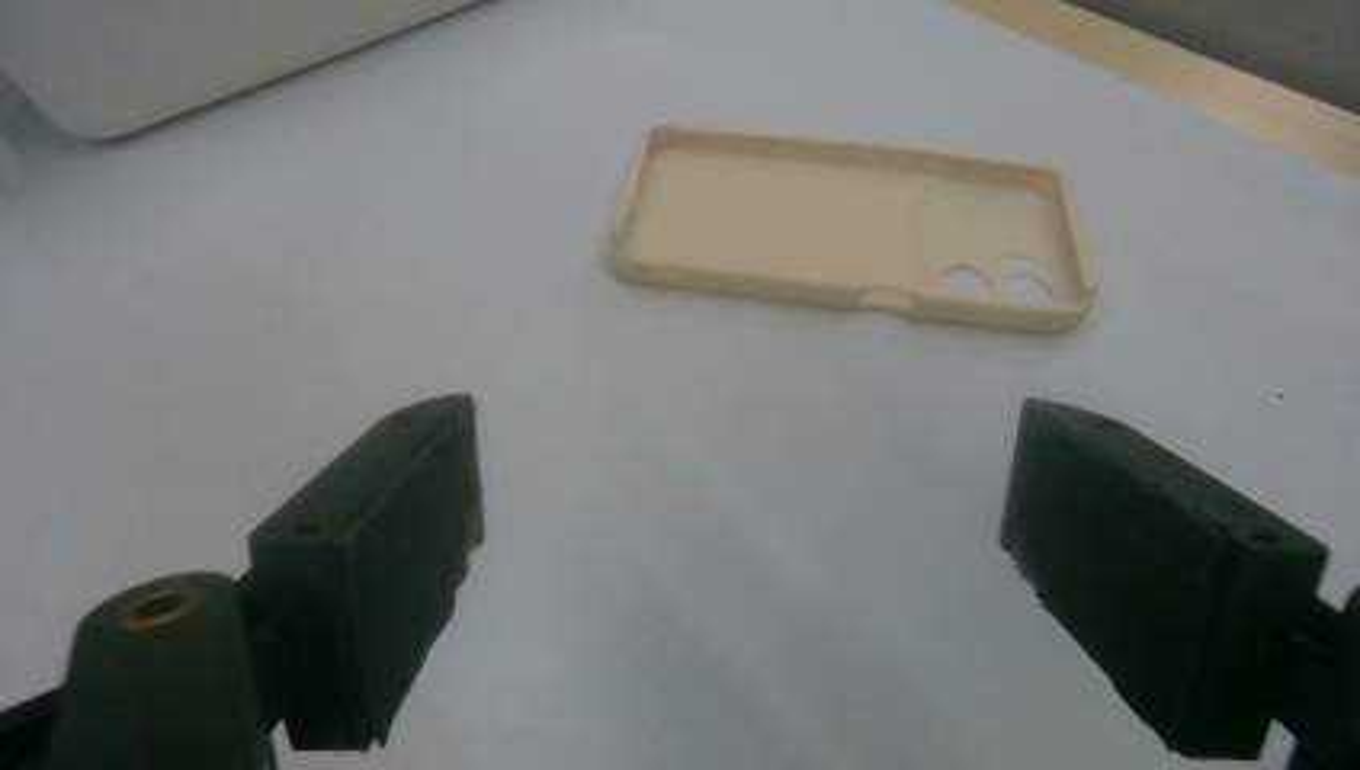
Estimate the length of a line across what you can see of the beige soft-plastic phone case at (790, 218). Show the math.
Real size ≈ 16.8 cm
Edge pixels: (626, 198), (1084, 254)
Size in pixels = √((1084 − 626)² + (254 − 198)²) = 461 px
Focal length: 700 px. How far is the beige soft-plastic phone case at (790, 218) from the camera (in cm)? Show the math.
Depth = focal length × real size / size in pixels = 700 × 16.8 / 461 = 25.5 cm
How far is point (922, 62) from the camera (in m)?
0.323
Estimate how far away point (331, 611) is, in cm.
6.4
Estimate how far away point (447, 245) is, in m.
0.257
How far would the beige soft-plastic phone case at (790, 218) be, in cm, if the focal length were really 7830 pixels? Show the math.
Depth = focal length × real size / size in pixels = 7830 × 16.8 / 461 = 285.3 cm
